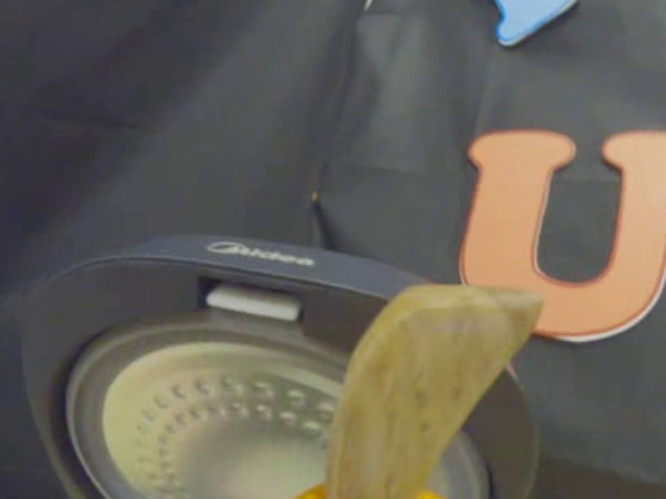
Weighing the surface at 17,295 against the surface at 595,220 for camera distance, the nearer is the surface at 595,220.
